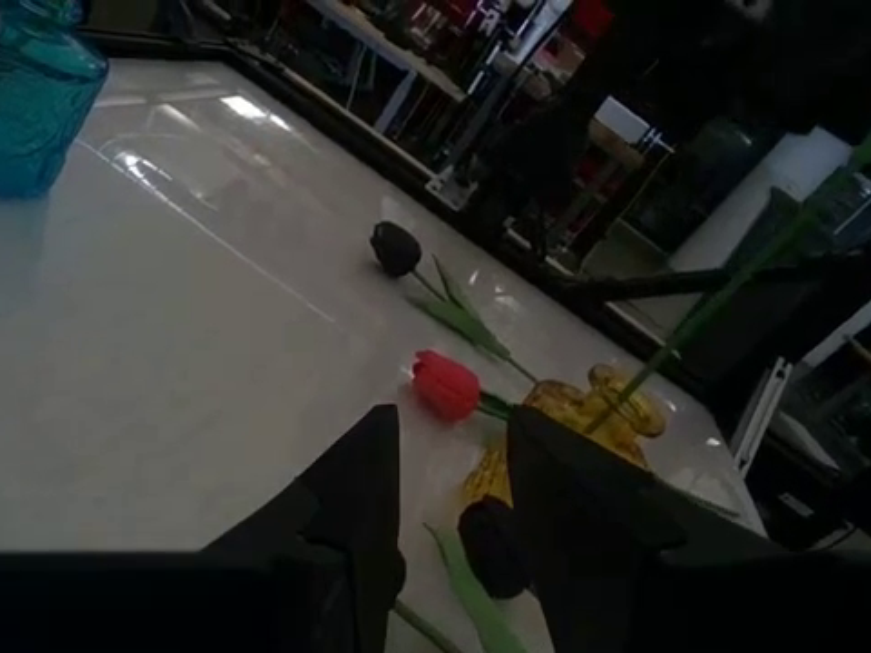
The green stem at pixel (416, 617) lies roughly 0.170 metres from the fingertips.
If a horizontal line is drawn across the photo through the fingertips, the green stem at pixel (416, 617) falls below it.
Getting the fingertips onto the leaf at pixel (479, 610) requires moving 0.025 metres to the right, 0.154 metres down and 0.110 metres forward.
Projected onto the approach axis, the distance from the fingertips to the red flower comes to 0.236 metres.
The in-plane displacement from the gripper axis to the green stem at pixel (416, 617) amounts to 0.004 metres to the left and 0.142 metres down.
